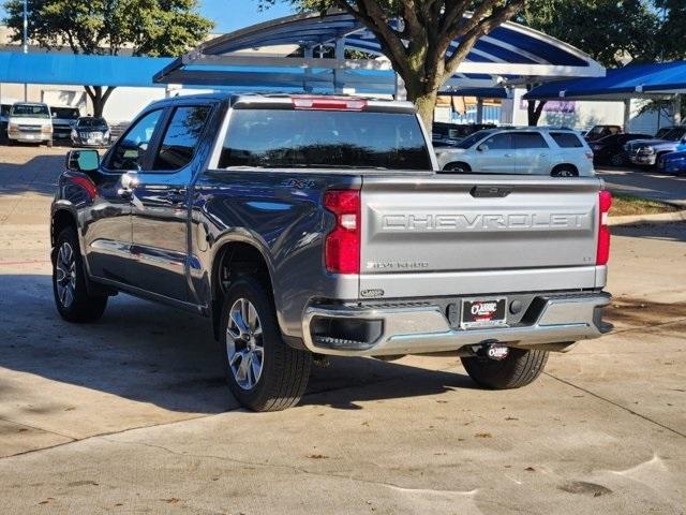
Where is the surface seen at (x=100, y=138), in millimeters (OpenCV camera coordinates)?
(-10437, -5092, 48094)

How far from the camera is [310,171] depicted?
7.32 m

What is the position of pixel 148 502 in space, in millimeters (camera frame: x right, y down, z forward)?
(-889, 1119, 5109)

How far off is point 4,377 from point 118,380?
761mm

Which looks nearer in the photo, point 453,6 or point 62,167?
point 453,6

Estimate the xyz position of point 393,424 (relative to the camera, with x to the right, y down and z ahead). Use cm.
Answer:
(30, 98, 658)

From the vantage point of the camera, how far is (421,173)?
7711 mm

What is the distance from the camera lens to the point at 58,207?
9.59 m

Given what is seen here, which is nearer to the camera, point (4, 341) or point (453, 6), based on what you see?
point (4, 341)

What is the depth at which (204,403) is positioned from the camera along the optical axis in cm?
700

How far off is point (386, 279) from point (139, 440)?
5.31 feet

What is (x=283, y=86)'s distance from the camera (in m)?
39.9

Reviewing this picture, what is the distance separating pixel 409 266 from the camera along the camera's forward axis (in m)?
6.08

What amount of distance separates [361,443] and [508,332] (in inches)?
42.3

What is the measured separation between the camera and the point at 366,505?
16.8 ft

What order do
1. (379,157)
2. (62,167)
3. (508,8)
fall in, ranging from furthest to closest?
(62,167), (508,8), (379,157)

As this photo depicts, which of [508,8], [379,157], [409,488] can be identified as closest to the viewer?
[409,488]

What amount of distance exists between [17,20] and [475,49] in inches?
1607

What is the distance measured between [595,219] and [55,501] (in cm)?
351

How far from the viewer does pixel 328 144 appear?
7758 mm

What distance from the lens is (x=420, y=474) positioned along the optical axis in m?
5.59

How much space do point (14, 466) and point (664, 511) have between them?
3167 mm
